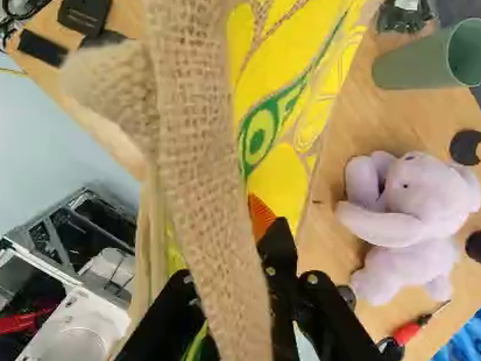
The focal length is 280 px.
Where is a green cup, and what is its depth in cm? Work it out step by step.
Location: (459, 56)
Endpoints: (427, 37), (447, 86)
Size in the image = sqrt((447 - 427)^2 + (86 - 37)^2) = 53 px
True size: about 7.6 cm
Depth = focal length * true size / size in the image = 280 * 7.6 / 53 = 40.2 cm
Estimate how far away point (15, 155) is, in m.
1.040
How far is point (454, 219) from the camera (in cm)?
39.7
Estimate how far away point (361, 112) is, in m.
0.538
